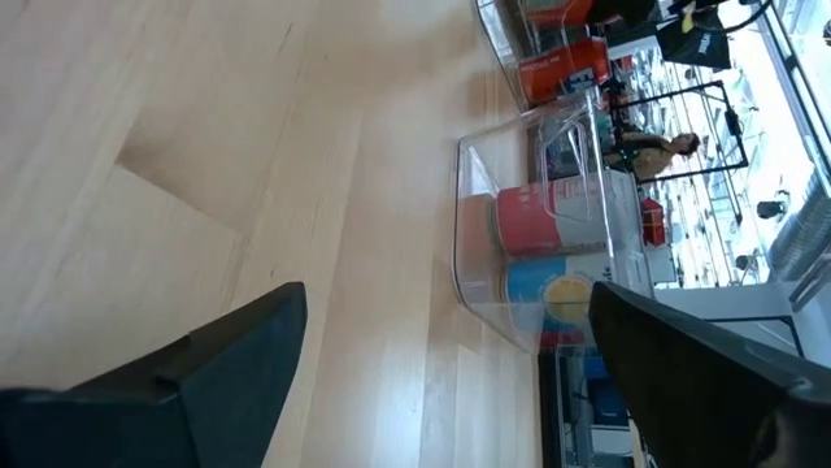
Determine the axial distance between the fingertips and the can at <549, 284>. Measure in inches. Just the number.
9
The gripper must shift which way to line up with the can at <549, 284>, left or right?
right
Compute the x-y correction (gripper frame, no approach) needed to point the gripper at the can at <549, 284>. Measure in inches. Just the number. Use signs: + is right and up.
4, -4
